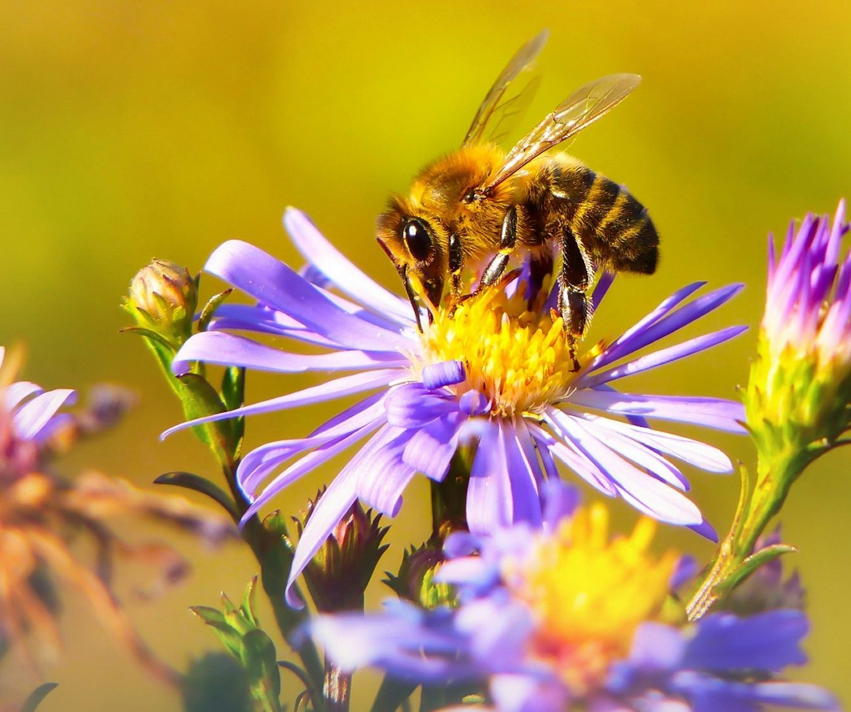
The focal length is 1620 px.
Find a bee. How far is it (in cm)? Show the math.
Position in the image: (520, 204)
Edge pixels: (387, 253), (599, 174)
Size in the image = sqrt((599 - 387)**2 + (253 - 174)**2) = 226 px
Actual size ~ 1.2 cm
Depth = focal length * actual size / size in the image = 1620 * 1.2 / 226 = 8.6 cm
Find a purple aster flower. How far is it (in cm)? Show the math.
Position in the image: (458, 391)
Edge pixels: (181, 349), (739, 430)
Size in the image = sqrt((739 - 181)**2 + (430 - 349)**2) = 564 px
Actual size ~ 2.5 cm
Depth = focal length * actual size / size in the image = 1620 * 2.5 / 564 = 7.2 cm
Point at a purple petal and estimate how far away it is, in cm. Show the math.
Position in the image: (303, 396)
Edge pixels: (160, 435), (407, 372)
Size in the image = sqrt((407 - 160)**2 + (435 - 372)**2) = 255 px
Actual size ~ 1.1 cm
Depth = focal length * actual size / size in the image = 1620 * 1.1 / 255 = 7.0 cm
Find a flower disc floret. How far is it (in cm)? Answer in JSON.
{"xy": [506, 350], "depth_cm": 7.5}
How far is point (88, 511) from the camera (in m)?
0.053
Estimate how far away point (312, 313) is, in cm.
7.4
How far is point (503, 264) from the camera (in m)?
0.079
